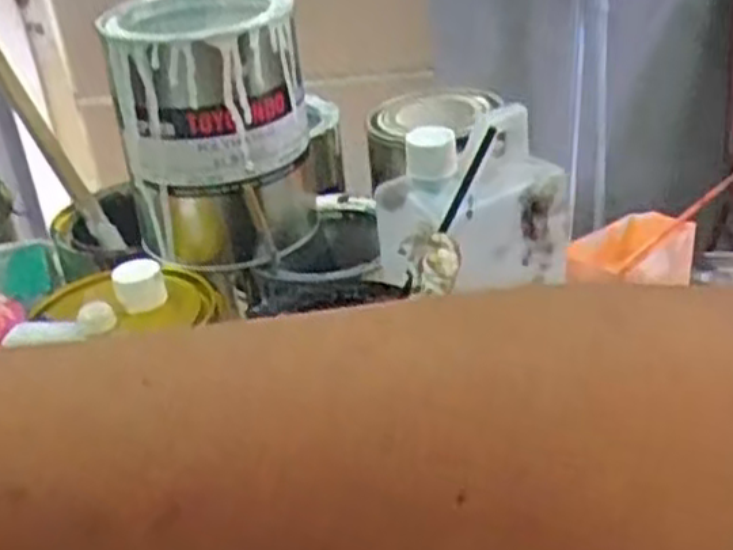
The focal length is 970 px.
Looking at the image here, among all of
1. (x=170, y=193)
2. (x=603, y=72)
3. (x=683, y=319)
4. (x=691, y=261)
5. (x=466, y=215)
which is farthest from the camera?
(x=603, y=72)

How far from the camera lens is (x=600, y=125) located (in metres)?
2.323

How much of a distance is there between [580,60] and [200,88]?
1.663 meters

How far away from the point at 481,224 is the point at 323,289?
9.5cm

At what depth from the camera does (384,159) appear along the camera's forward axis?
0.731 m

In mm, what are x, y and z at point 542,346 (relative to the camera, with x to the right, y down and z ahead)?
(40, 17, 221)

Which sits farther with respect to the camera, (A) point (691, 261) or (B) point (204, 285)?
(A) point (691, 261)

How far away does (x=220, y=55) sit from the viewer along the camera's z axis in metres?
0.498

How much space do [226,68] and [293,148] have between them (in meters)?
0.069

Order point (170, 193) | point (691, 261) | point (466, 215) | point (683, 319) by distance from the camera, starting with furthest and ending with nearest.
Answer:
point (691, 261) > point (170, 193) > point (466, 215) > point (683, 319)

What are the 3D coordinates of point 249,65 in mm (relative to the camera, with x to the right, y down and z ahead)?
(-62, -110, 509)

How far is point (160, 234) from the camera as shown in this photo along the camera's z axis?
0.560m

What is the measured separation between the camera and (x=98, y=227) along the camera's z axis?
0.659m

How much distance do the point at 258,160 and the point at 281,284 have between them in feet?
0.238

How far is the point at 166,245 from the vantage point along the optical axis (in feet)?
1.851

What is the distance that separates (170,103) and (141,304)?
108 mm

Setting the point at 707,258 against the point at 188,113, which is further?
the point at 707,258

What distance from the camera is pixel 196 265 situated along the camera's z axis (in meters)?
0.556

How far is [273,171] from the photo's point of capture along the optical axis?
1.792 feet

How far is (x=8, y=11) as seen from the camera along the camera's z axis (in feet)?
6.710

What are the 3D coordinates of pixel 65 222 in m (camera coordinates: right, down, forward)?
(-0.197, -0.035, 0.638)

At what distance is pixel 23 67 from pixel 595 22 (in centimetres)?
121.7

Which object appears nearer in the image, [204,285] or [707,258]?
[204,285]
